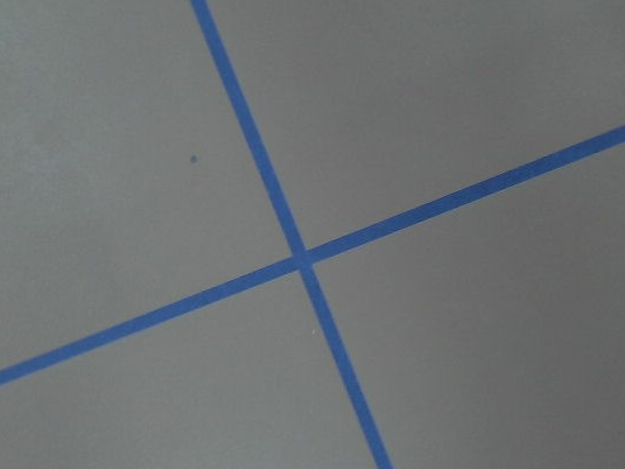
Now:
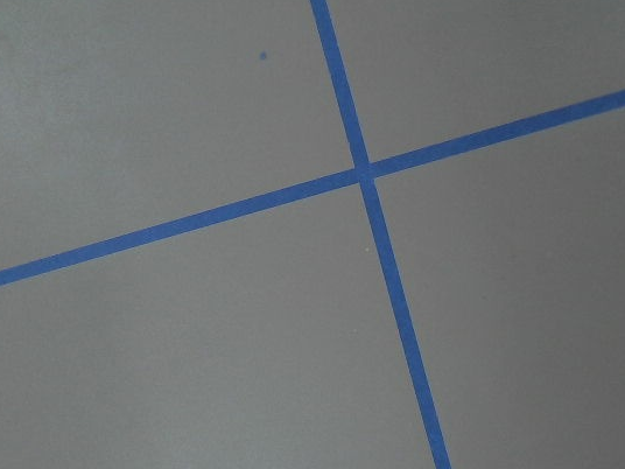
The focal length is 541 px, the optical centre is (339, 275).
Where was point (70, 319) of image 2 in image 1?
[37, 425]
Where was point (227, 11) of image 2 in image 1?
[155, 119]
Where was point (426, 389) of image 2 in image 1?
[385, 459]
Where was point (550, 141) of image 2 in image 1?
[475, 214]
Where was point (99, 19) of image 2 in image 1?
[34, 138]
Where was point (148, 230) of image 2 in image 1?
[103, 334]
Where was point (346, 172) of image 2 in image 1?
[285, 260]
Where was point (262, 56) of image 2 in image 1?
[193, 159]
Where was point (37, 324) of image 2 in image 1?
[7, 434]
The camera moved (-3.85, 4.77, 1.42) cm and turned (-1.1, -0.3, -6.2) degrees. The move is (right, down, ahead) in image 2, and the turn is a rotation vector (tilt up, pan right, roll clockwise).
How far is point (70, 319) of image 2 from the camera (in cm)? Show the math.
Match in image 1: (37, 425)
Lens distortion: small
Corrected for the turn = (37, 425) rotated by (1.1, 0.3, 6.2) degrees = (28, 380)
Shift in y = 380 - 319 = 61 px
Pixels from centre = 380 - 275 = 105 px
Depth = (focal length × move down - pixels from centre × move ahead) / shift = (541 × 4.77 - 105 × 1.42) / 61 = (2580.57 - 149.1) / 61 = 2431.47 / 61 = 39.9 cm
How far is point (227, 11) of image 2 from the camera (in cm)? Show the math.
Match in image 1: (155, 119)
Lens distortion: small
Corrected for the turn = (155, 119) rotated by (1.1, 0.3, 6.2) degrees = (176, 89)
Shift in y = 89 - 11 = 78 px
Pixels from centre = 89 - 275 = -186 px
Depth = (focal length × move down - pixels from centre × move ahead) / shift = (541 × 4.77 - (-186) × 1.42) / 78 = (2580.57 - (-264.12)) / 78 = 2844.69 / 78 = 36.5 cm
